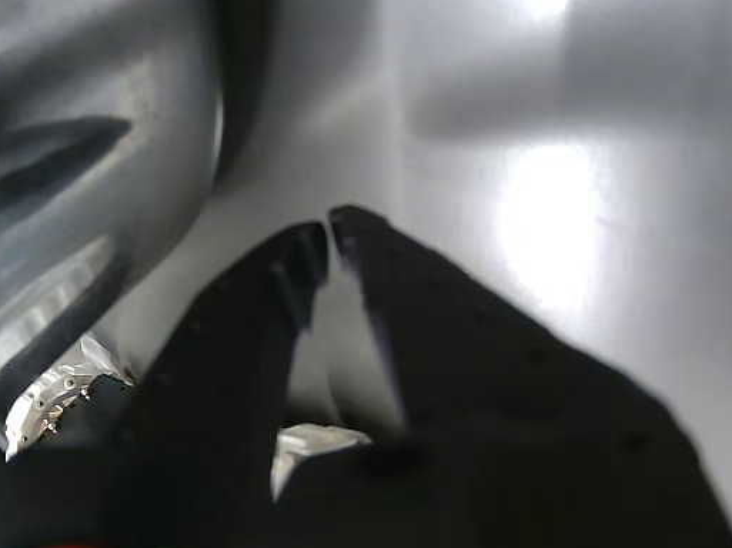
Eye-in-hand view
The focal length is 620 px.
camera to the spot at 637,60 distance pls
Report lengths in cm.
roughly 9.2 cm

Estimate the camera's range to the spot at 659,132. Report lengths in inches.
roughly 3.8 in

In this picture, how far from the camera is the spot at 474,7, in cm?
roughly 10.4 cm

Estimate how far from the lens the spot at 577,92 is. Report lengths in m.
roughly 0.103 m

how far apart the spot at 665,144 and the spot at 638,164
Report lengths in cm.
roughly 0.7 cm

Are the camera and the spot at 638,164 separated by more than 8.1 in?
no

